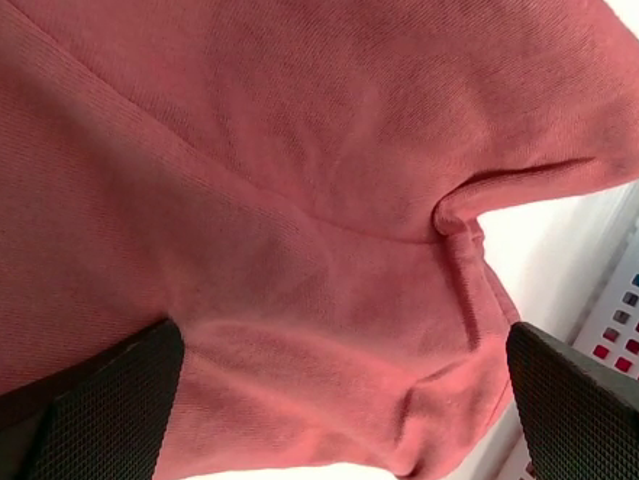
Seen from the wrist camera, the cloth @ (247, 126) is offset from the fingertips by 0.022 metres to the left.
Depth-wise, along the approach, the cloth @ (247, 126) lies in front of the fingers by 0.030 metres.
